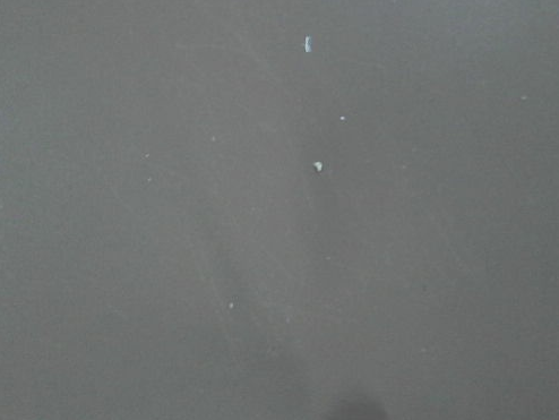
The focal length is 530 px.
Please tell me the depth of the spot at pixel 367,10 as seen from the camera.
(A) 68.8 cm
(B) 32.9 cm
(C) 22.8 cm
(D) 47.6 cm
C
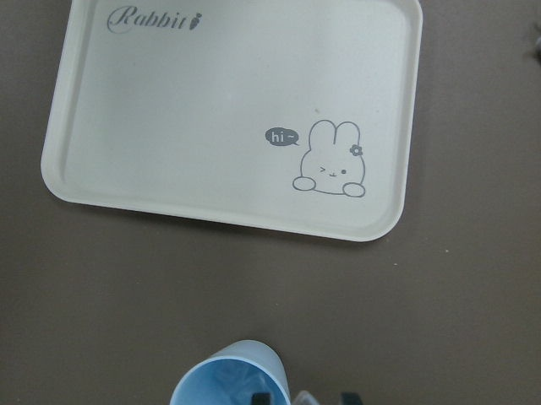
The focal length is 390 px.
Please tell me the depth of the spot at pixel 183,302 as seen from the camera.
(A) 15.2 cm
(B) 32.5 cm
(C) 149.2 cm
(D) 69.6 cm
B
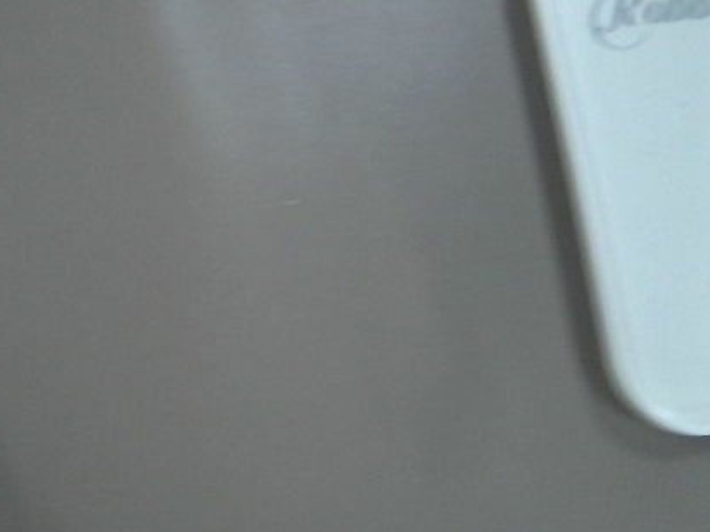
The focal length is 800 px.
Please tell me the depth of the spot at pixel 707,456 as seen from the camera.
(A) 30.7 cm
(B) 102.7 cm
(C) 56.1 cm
A
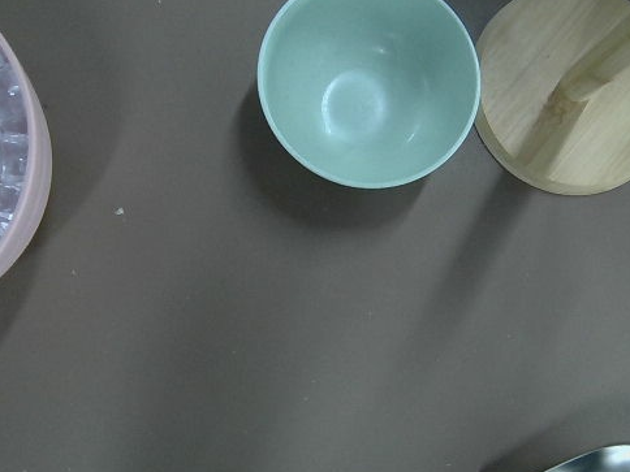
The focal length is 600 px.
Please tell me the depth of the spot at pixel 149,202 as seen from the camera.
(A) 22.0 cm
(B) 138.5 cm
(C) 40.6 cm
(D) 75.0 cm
C
